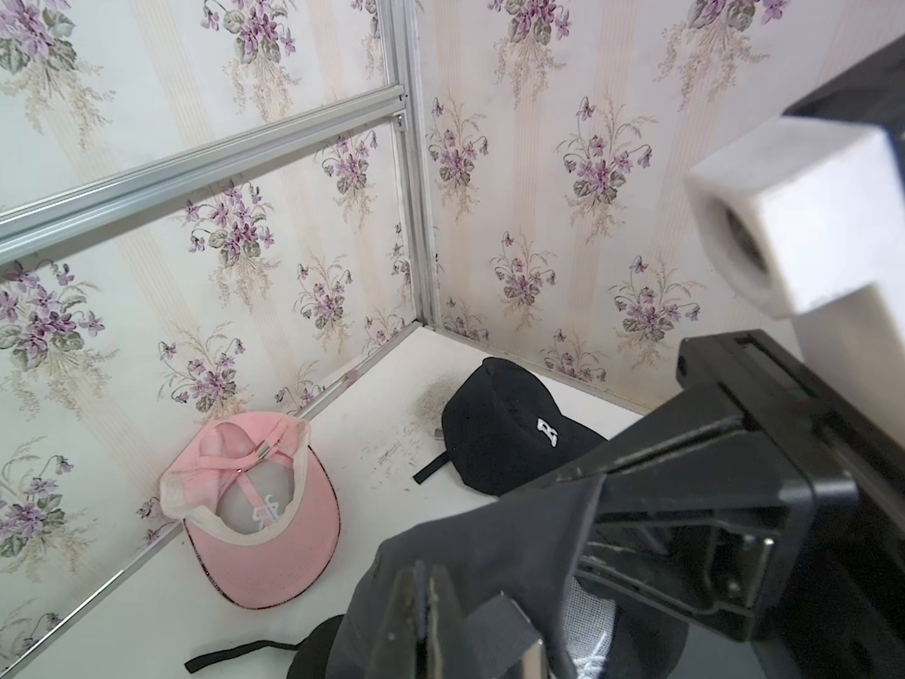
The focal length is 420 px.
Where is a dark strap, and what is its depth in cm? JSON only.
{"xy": [200, 662], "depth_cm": 43.4}
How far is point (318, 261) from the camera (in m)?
0.676
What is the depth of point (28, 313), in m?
0.415
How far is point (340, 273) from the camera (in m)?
0.722
